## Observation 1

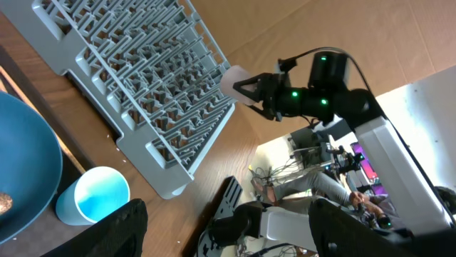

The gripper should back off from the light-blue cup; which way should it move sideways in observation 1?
right
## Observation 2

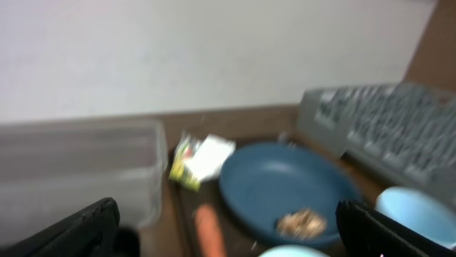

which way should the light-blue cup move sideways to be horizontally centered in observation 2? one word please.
left
